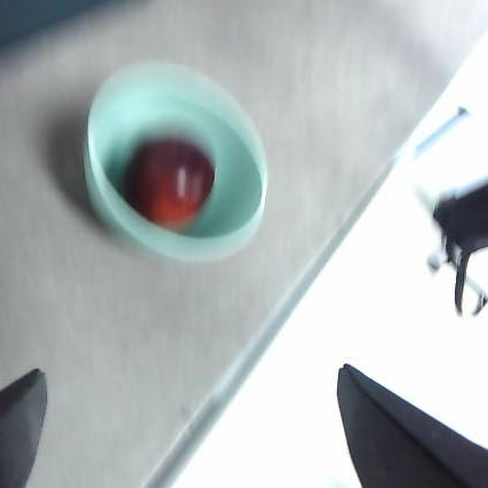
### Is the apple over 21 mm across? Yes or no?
yes

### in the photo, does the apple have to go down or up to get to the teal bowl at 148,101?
up

